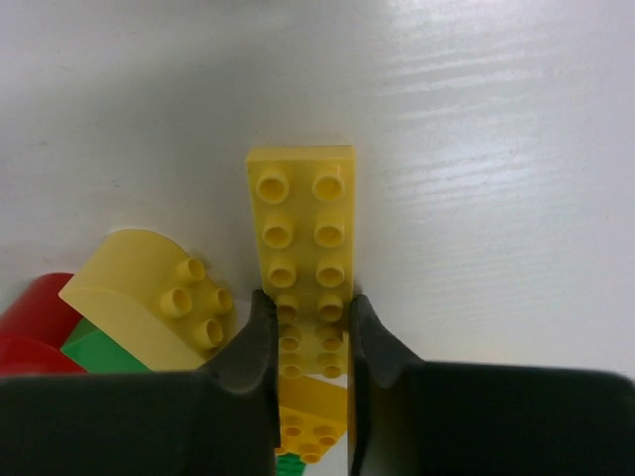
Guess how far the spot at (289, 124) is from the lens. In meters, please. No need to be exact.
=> 0.11m, roughly.
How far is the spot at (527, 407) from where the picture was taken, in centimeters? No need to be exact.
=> About 3cm.
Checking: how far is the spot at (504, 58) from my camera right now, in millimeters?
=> Depth: 104mm.
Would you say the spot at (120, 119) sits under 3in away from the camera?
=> no
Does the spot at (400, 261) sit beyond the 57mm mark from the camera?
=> yes
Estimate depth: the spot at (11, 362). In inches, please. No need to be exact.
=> Estimated at 5in.
